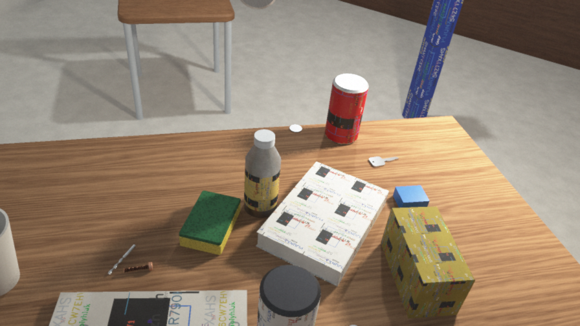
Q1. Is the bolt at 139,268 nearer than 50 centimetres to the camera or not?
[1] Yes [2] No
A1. 2

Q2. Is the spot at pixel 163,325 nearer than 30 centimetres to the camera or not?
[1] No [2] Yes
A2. 1

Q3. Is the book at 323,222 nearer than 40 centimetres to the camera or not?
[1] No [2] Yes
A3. 1

